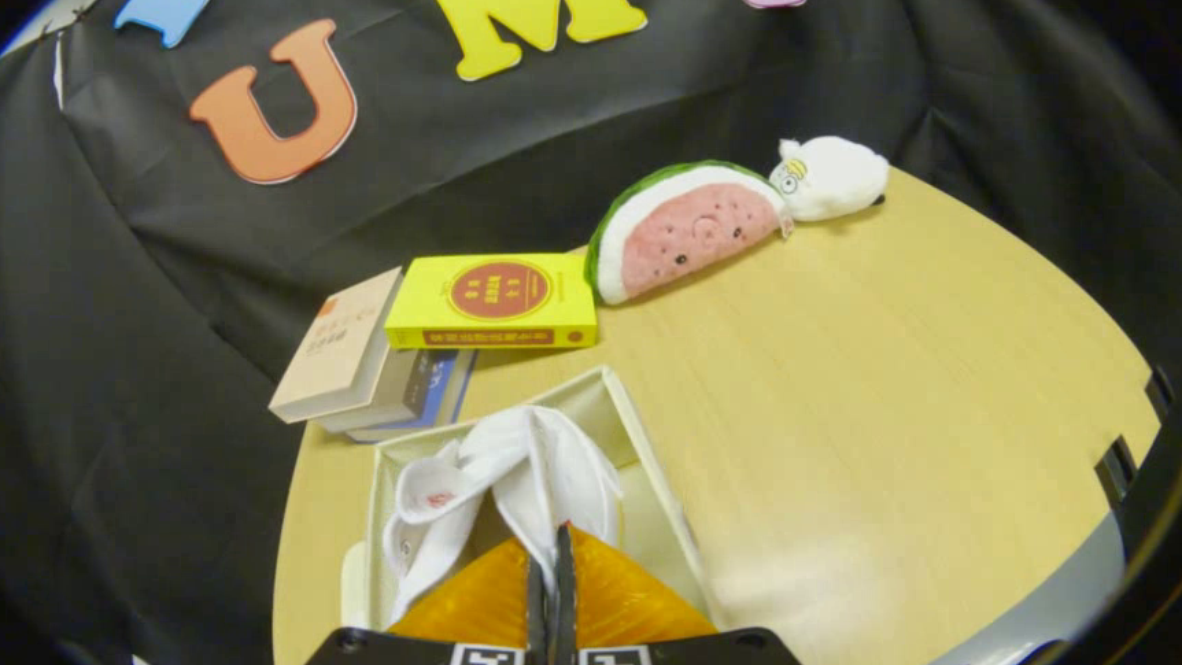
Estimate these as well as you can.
* **camera range to the storage box at x=593, y=399:** 302 mm
* **the yellow book real-world length:** 262 mm
